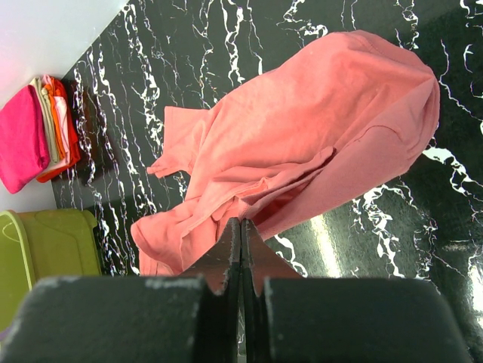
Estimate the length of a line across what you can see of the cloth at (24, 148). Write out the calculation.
True span ≈ 23.7 cm
Edges: (24, 87), (24, 185)
Span in pixels = 185 - 87 = 98 px
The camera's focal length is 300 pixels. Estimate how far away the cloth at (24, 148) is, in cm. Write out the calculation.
Depth = focal length · true span / span in pixels = 300 · 23.7 / 98 = 72.6 cm
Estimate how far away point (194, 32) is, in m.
0.497
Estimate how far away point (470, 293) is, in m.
0.308
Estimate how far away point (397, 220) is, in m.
0.343
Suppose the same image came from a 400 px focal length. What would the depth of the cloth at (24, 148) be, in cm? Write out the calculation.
Depth = focal length · true span / span in pixels = 400 · 23.7 / 98 = 96.7 cm
